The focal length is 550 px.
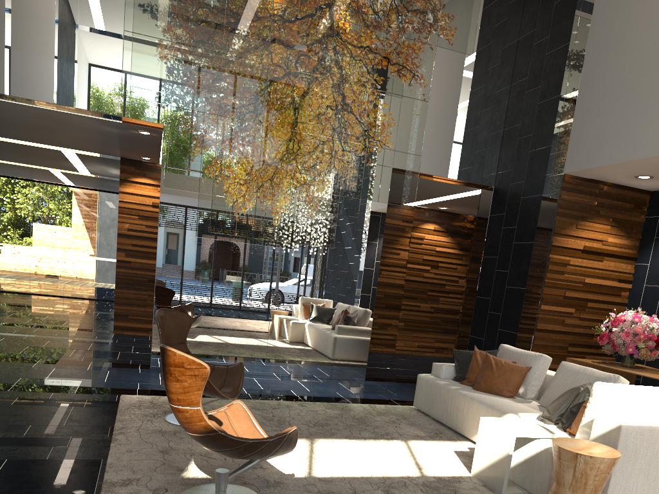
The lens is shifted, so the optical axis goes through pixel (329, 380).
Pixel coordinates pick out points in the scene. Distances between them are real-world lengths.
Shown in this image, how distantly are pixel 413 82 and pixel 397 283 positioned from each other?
4798 millimetres

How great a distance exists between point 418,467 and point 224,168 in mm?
3596

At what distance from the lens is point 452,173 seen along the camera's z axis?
24.2ft

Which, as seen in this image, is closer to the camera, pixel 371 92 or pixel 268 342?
pixel 371 92

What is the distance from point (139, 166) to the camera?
8.85 m

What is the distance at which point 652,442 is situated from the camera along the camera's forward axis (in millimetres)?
3576

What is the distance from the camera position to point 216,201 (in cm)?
568

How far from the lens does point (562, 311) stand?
6.68m

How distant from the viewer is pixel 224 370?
4.90 meters

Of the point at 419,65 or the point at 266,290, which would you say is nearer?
the point at 419,65

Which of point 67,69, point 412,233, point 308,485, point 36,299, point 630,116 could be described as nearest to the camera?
point 308,485

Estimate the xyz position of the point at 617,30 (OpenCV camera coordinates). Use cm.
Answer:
(294, -358, 567)

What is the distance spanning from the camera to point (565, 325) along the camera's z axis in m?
6.77

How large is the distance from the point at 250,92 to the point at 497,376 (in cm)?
373

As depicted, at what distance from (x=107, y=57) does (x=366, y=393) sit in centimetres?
466

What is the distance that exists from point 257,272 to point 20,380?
2.90 meters

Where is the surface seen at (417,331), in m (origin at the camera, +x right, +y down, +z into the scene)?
(1.73, -0.96, 10.95)

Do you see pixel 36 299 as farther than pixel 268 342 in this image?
Yes

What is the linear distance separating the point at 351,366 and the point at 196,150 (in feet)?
10.9

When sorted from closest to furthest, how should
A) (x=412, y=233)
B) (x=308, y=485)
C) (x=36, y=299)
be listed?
(x=308, y=485)
(x=412, y=233)
(x=36, y=299)

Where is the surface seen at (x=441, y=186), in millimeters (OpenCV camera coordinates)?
(1629, -2807, 8050)

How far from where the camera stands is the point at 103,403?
198 inches

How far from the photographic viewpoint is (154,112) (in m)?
6.15
